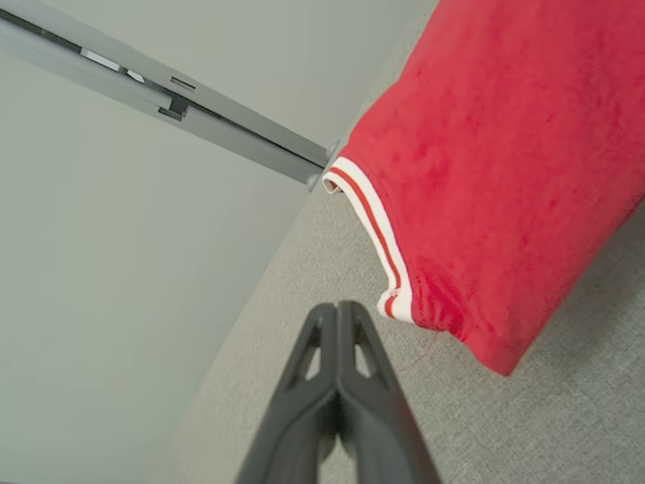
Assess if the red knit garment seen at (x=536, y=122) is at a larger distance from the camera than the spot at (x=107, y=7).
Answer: No.
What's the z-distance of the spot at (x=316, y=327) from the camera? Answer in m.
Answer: 0.10 m.
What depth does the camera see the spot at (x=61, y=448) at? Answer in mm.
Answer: 1103 mm.
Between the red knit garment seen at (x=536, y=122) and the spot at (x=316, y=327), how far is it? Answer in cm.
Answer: 12 cm.
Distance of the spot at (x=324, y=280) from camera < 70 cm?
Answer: Yes.
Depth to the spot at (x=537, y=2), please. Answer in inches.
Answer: 7 in.
